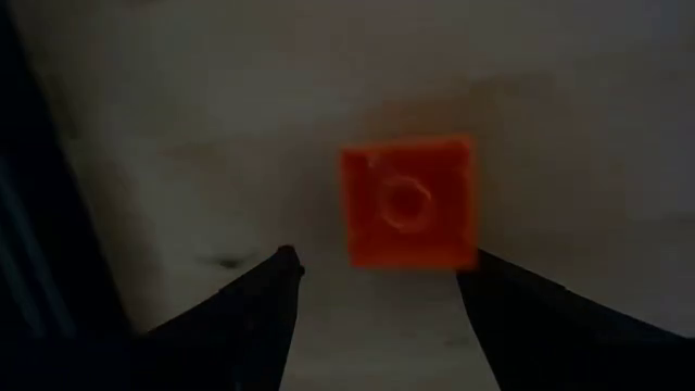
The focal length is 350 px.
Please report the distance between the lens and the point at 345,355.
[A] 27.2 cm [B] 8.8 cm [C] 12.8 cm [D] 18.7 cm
C
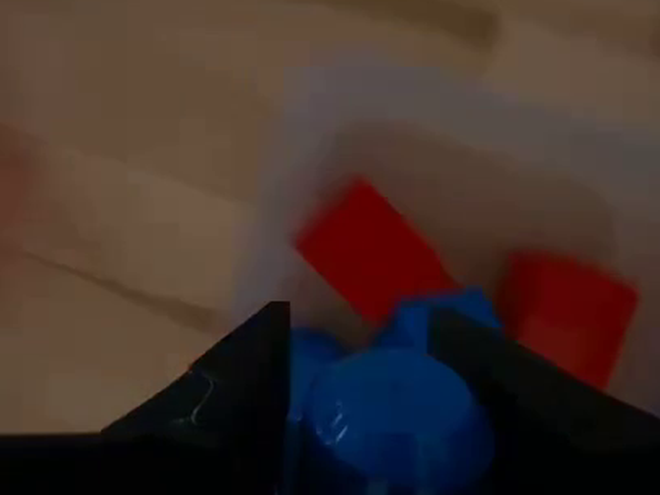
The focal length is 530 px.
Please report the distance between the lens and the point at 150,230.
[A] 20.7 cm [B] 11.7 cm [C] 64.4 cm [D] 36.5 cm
A
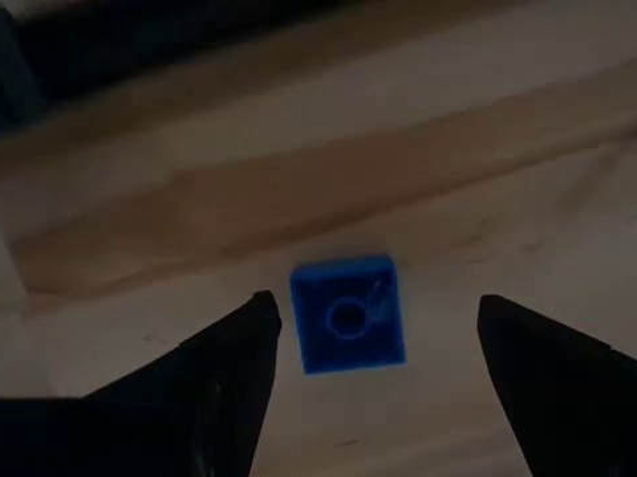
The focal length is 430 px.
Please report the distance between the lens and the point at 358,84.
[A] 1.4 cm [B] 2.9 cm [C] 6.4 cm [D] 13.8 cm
D
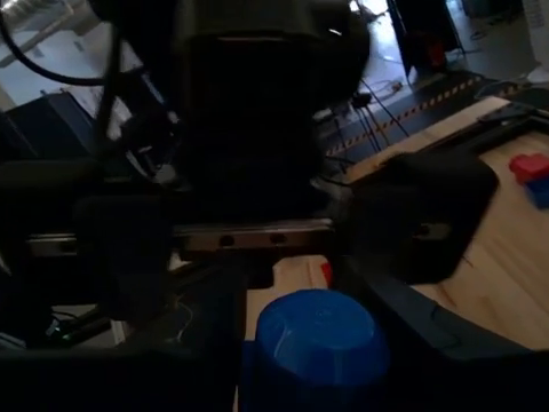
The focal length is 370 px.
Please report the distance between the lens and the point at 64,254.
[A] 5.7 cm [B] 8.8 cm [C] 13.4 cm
C
